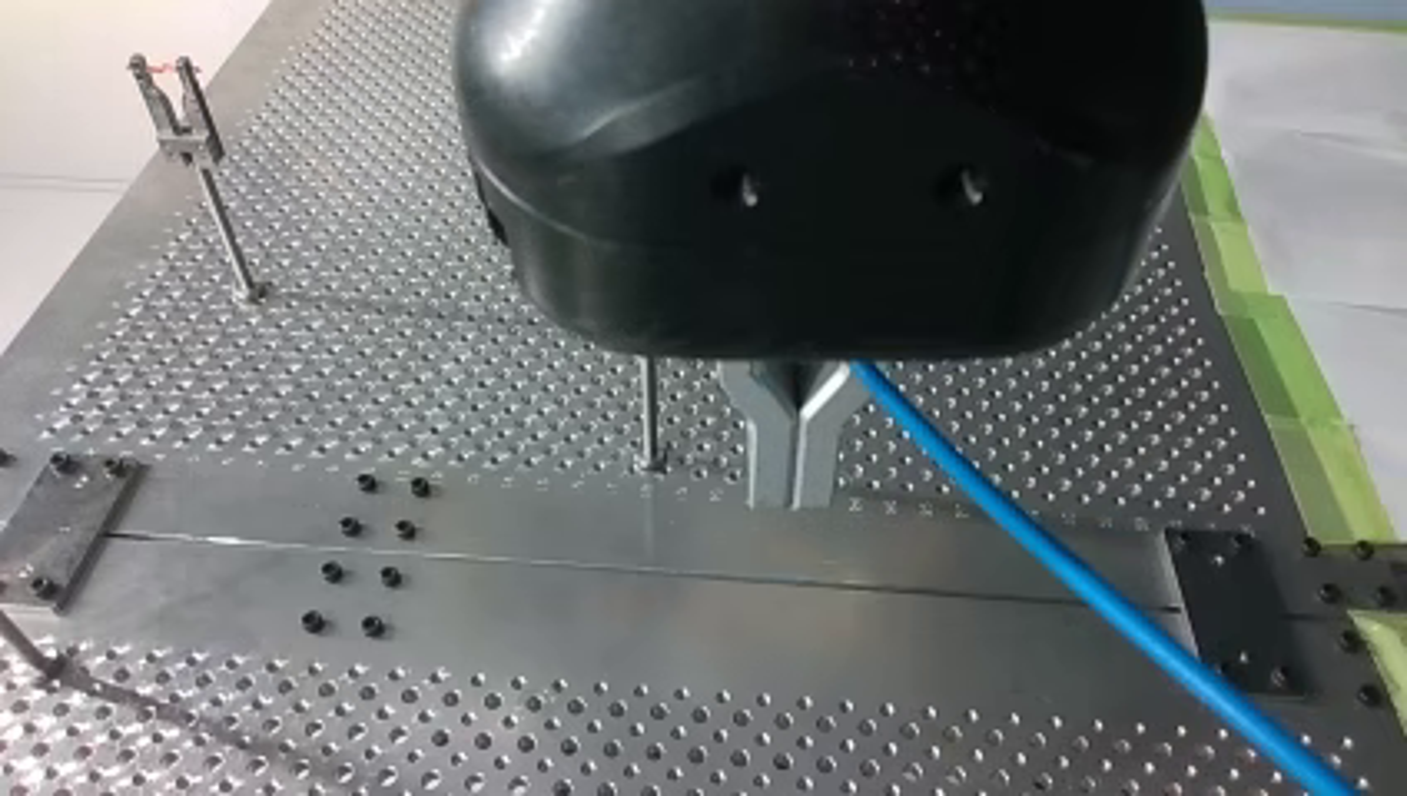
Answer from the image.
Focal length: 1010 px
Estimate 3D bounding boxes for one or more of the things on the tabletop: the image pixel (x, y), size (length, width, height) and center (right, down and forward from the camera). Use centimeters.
- thin metal post: [652, 459]; [1.6, 1.3, 6.8]; [-2.9, 1.2, 56.5] cm

